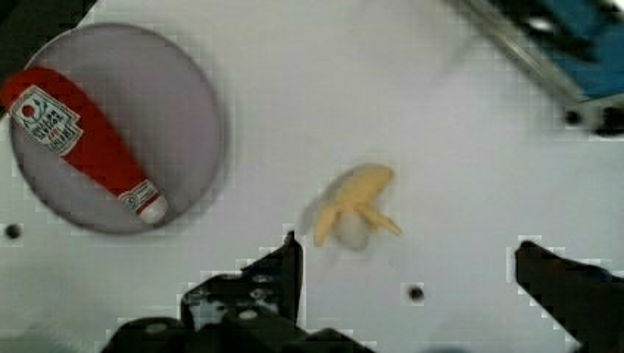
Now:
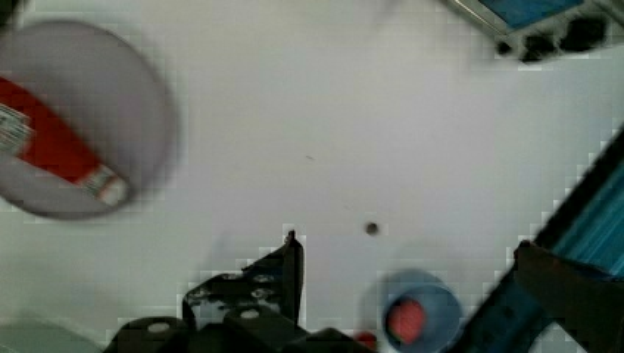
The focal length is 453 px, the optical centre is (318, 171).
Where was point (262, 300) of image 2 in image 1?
on the gripper
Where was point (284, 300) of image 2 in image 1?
on the gripper
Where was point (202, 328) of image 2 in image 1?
on the gripper
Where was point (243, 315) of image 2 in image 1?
on the gripper
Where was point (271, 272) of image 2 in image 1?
on the gripper
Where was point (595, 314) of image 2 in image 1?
on the gripper
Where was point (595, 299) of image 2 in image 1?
on the gripper
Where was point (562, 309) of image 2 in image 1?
on the gripper
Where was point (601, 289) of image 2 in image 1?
on the gripper
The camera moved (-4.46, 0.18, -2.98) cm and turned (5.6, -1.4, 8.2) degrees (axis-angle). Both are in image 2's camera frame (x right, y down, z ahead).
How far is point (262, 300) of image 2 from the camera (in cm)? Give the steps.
In image 1: it moves with the camera, so can't triangulate
Depth by eye ≈ 10.9 cm
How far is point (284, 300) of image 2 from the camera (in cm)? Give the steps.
In image 1: it moves with the camera, so can't triangulate
Depth by eye ≈ 11.1 cm
